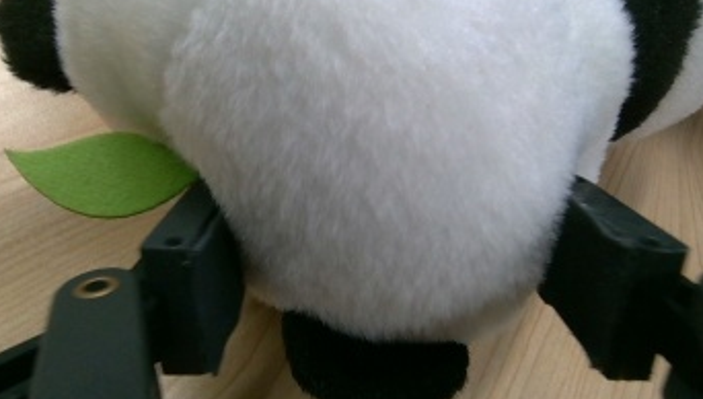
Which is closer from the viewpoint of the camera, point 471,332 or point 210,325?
point 210,325

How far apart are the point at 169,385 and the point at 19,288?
47mm

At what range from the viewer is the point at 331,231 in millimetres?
84

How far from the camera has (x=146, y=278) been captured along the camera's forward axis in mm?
70

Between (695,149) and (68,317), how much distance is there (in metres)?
0.30

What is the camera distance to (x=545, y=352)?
0.471 ft

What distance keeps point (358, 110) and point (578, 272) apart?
0.05 m

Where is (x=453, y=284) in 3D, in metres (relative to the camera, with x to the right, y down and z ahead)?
(0.020, 0.016, 0.087)

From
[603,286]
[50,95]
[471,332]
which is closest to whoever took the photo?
[603,286]

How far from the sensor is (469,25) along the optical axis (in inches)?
3.10

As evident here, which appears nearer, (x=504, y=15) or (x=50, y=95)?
(x=504, y=15)

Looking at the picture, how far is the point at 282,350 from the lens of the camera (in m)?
0.12

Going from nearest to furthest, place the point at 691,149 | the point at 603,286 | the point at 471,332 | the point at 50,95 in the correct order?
the point at 603,286 → the point at 471,332 → the point at 50,95 → the point at 691,149

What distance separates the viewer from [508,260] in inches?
3.50

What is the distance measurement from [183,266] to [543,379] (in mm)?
118

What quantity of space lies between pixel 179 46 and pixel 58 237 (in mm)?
77

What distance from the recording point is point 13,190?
128 mm

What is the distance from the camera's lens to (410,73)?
0.248 feet

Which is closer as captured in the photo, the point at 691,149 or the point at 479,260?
the point at 479,260

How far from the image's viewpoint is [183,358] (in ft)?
0.24

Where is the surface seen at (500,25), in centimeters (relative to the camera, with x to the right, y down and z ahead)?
(2.7, -3.2, 8.1)

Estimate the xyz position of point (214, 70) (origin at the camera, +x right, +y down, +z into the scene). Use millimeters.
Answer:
(-25, -23, 80)
